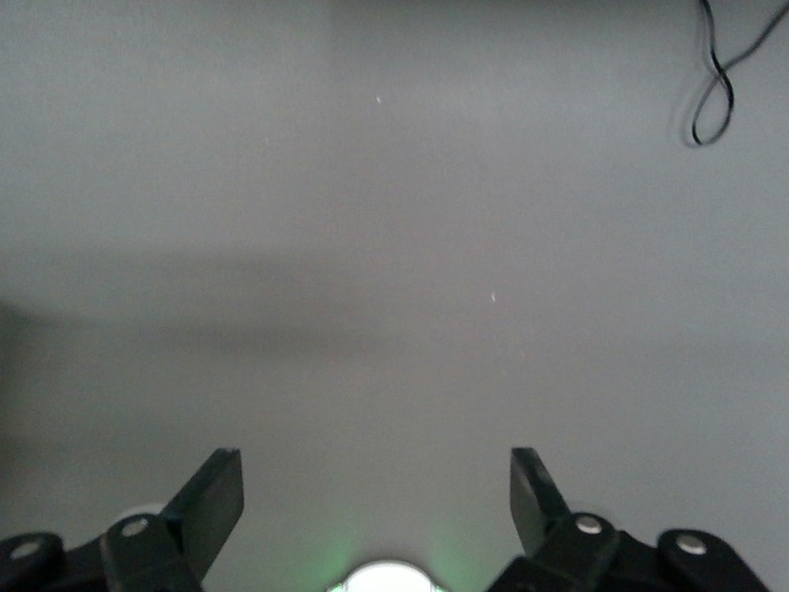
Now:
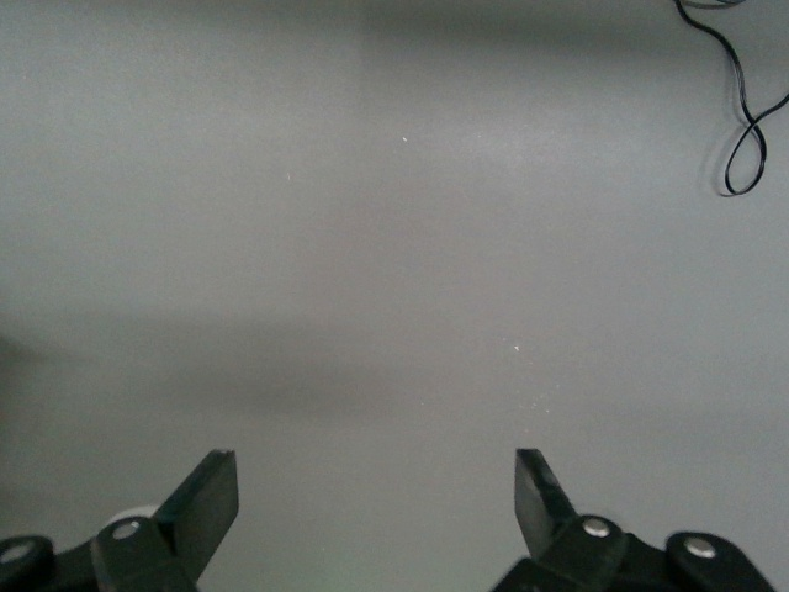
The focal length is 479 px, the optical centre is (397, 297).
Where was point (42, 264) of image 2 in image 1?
[33, 235]
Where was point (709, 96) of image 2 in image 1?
[680, 46]
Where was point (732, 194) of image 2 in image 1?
[699, 144]
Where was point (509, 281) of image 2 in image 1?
[484, 236]
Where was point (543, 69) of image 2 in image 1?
[514, 22]
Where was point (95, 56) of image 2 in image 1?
[59, 20]
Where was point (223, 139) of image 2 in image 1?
[199, 105]
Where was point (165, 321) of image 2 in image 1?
[158, 285]
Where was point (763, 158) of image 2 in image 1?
[730, 107]
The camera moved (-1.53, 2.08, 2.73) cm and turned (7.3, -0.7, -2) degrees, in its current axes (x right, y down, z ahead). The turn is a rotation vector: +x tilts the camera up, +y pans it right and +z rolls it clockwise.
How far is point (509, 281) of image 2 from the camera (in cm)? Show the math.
Same point in image 1: (484, 236)
Lens distortion: small
Without the rotation = (484, 236) rotated by (-7.3, 0.7, 2) degrees = (490, 300)
Disparity in x = 490 − 509 = -19 px
Pixels from centre = 490 − 397 = 93 px
Depth = (focal length × move right − pixels from centre × move ahead) ÷ disparity = (479 × (-1.53) − 93 × 2.73) ÷ (-19) = (-732.87 − 253.89) ÷ (-19) = -986.76 ÷ (-19) = 51.9 cm
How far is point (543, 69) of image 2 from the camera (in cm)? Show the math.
Same point in image 1: (514, 22)
Lens distortion: small
Without the rotation = (514, 22) rotated by (-7.3, 0.7, 2) degrees = (521, 101)
Disparity in y = 101 − 69 = 32 px
Pixels from centre = 101 − 297 = -196 px
Depth = (focal length × move down − pixels from centre × move ahead) ÷ disparity = (479 × 2.08 − (-196) × 2.73) ÷ 32 = (996.32 − (-535.08)) ÷ 32 = 1531.4 ÷ 32 = 47.9 cm
